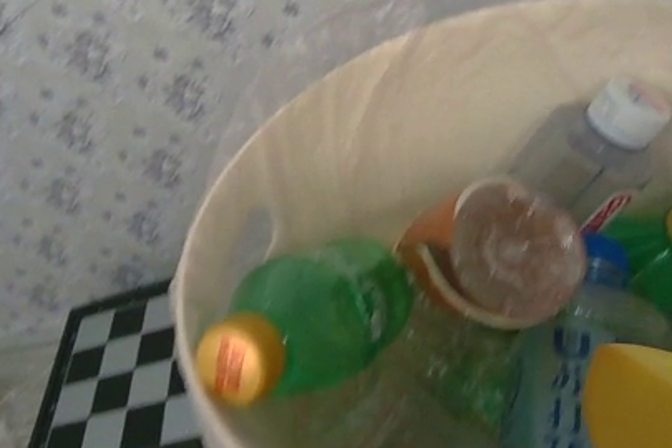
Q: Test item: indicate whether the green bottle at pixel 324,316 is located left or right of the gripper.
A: Going by the photo, right.
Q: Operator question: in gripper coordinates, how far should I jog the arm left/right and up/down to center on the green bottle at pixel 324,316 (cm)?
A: Go 2.5 cm to the right and 10.2 cm down.
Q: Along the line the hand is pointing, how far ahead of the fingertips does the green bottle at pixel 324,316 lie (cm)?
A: I'd say 13.3 cm.
